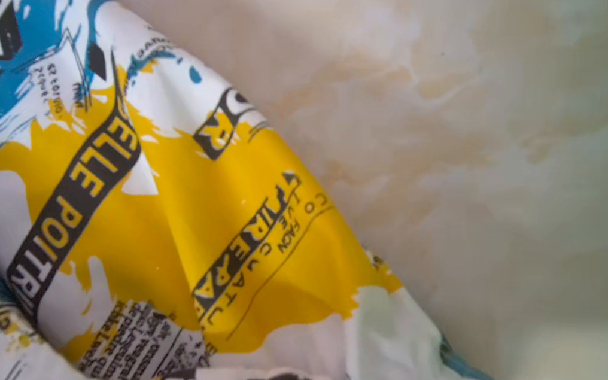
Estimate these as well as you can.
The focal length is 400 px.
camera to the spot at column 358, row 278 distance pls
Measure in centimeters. 10.7 cm.
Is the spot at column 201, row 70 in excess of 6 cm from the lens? Yes.
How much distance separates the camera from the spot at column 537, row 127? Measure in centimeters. 12.7 cm.
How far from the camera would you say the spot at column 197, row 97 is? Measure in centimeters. 12.7 cm.
